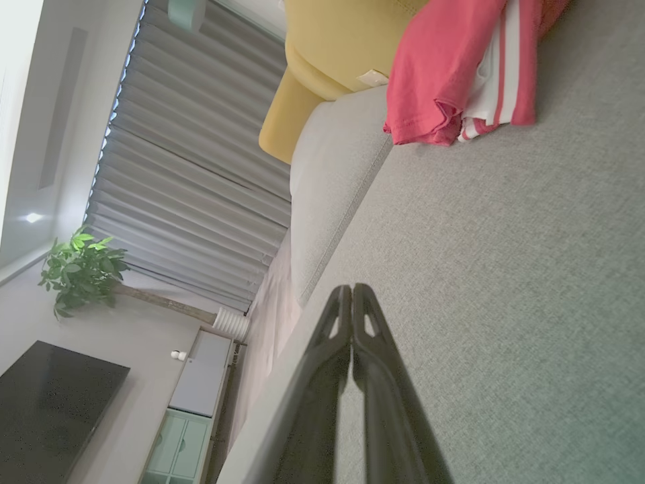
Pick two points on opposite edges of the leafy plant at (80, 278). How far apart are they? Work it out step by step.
Actual span: about 75.1 cm
Opposite edges: (66, 316), (95, 242)
Span in the image = sqrt((95 - 66)^2 + (316 - 242)^2) = 79 px
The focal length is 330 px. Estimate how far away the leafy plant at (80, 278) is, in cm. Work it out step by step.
Depth = focal length * actual span / span in the image = 330 * 75.1 / 79 = 313.7 cm
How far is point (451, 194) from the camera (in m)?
0.244
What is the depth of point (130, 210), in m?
3.711
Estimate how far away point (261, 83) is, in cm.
339.7
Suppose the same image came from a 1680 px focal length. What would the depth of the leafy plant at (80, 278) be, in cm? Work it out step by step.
Depth = focal length * actual span / span in the image = 1680 * 75.1 / 79 = 1597.1 cm
